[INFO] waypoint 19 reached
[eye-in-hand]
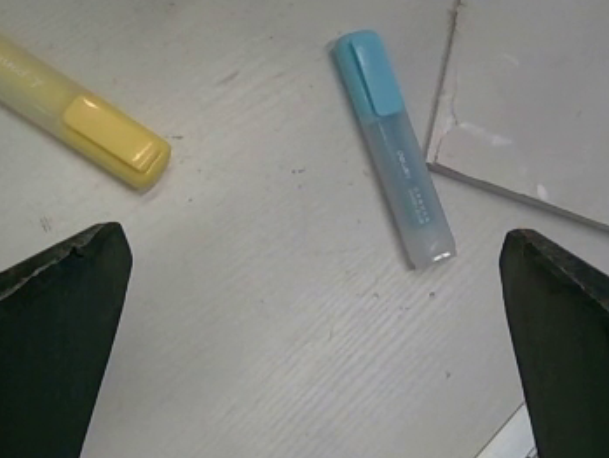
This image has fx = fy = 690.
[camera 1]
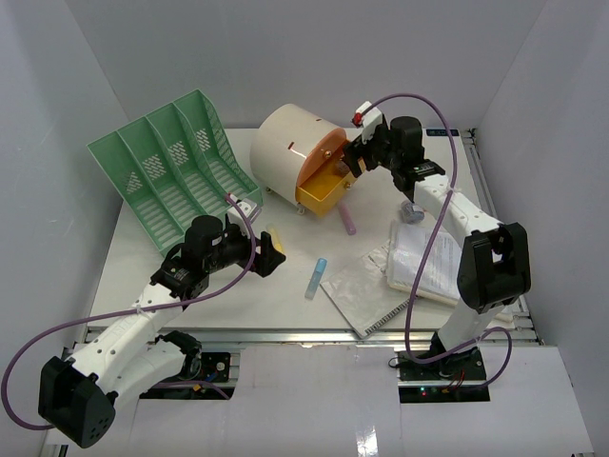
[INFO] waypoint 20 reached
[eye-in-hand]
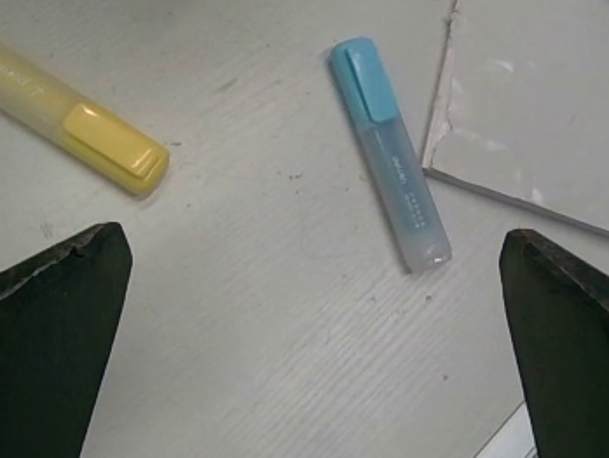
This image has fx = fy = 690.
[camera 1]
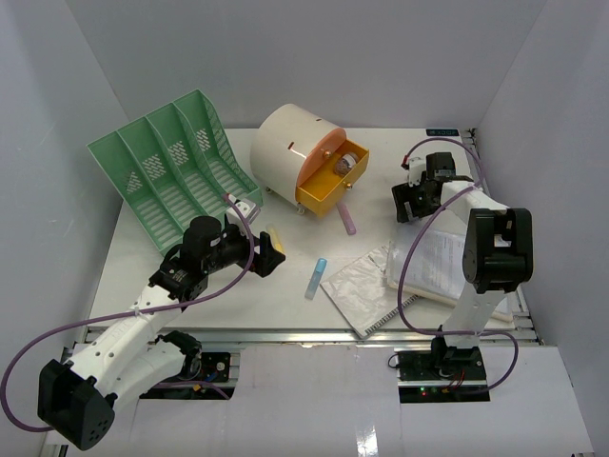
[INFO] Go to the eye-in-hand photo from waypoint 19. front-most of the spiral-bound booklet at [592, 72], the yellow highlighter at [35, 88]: yellow highlighter
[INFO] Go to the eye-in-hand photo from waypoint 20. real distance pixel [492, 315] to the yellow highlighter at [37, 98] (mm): 232
